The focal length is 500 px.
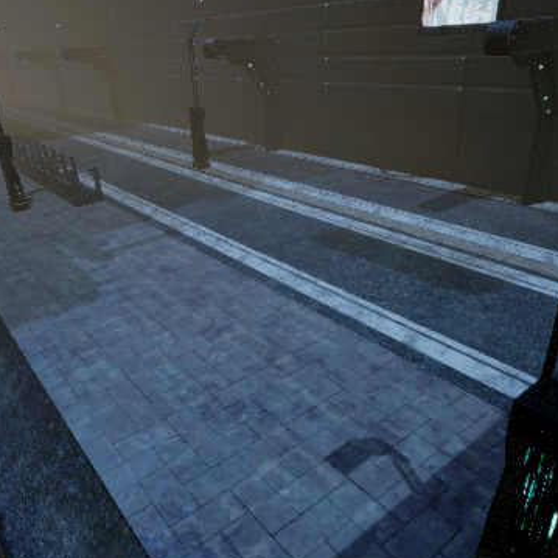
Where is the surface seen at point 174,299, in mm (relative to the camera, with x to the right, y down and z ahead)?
(-2286, 442, 10619)

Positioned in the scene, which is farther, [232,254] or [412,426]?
[232,254]

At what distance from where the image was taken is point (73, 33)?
131ft

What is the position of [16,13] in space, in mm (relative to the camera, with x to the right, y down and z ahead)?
(-26579, -26768, 48364)

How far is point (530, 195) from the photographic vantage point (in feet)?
49.8

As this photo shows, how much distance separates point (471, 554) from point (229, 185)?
49.8 ft

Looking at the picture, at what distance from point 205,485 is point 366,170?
1584 cm

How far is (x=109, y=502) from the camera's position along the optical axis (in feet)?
20.0

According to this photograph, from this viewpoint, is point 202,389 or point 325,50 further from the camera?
point 325,50

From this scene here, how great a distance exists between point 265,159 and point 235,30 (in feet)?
22.7

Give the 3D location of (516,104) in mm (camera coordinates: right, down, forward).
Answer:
(6955, -5138, 15309)

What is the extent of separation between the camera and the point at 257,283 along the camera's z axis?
36.7 ft

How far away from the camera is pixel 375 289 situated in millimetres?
10771

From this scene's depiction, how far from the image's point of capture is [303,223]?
14.6 metres

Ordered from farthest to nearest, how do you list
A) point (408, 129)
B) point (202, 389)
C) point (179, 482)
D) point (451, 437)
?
point (408, 129) > point (202, 389) > point (451, 437) > point (179, 482)

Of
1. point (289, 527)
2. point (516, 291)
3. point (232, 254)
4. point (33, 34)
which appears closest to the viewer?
point (289, 527)

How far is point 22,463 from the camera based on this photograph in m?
7.55

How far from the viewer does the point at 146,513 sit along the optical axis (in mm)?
5799

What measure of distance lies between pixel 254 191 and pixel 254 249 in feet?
17.3

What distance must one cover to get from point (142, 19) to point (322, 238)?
2473 cm

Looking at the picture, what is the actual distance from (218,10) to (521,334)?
73.5ft

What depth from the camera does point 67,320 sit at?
9886 mm

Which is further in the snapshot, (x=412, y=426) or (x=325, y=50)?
(x=325, y=50)
